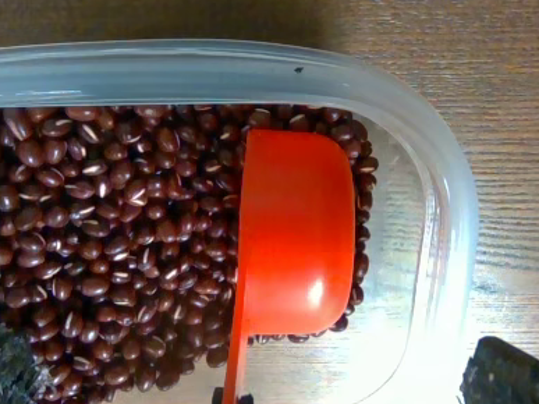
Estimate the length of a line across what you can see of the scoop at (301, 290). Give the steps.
True span ≈ 2.8 cm
Endpoints: (237, 284), (348, 295)
Span in pixels = √((348 - 237)² + (295 - 284)²) = 112 px
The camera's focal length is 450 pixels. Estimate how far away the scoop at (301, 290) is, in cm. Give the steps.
Depth = focal length · true span / span in pixels = 450 · 2.8 / 112 = 11.2 cm
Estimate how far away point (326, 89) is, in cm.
9.1
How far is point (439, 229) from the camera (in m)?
0.105
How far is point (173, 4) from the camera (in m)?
0.155
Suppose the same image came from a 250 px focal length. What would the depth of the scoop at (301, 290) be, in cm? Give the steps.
Depth = focal length · true span / span in pixels = 250 · 2.8 / 112 = 6.2 cm
